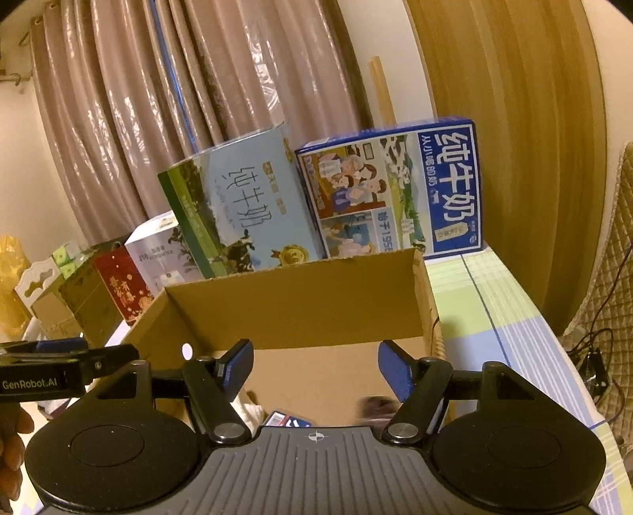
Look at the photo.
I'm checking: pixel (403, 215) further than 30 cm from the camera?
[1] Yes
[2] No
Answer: 1
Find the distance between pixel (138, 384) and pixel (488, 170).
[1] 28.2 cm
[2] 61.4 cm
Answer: 2
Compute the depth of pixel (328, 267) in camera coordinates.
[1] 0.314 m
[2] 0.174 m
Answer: 1
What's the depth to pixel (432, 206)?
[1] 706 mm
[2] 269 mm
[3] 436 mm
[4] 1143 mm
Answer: 3
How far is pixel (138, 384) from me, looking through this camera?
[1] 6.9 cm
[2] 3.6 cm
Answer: 1
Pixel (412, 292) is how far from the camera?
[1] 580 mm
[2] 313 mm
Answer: 2
